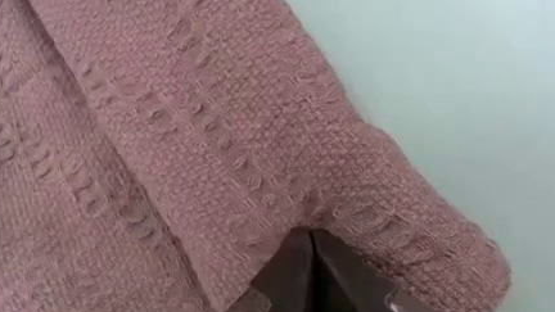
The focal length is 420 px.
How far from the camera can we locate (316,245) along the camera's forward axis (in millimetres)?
95

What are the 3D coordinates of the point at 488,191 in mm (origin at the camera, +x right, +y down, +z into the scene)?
(51, 9, 100)

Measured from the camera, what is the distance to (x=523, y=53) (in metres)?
0.106

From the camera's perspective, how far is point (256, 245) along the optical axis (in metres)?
0.104

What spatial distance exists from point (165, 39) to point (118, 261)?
64mm

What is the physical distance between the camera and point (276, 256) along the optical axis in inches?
3.59

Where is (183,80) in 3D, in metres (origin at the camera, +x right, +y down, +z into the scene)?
(-0.026, -0.020, 0.114)

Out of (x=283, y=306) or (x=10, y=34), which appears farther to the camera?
(x=10, y=34)

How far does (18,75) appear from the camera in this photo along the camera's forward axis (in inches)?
5.30

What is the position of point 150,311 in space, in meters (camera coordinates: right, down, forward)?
(-0.035, 0.043, 0.113)

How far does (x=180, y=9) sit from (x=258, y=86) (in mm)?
32

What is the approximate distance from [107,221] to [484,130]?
106mm

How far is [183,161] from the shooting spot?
0.367 ft

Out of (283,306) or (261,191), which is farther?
(261,191)

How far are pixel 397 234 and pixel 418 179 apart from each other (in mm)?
14

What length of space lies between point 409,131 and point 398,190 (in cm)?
1.8

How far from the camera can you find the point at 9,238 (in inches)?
4.92

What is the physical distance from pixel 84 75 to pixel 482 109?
110 millimetres

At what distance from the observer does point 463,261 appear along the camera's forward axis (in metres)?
0.093

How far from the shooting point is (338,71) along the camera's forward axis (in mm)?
111
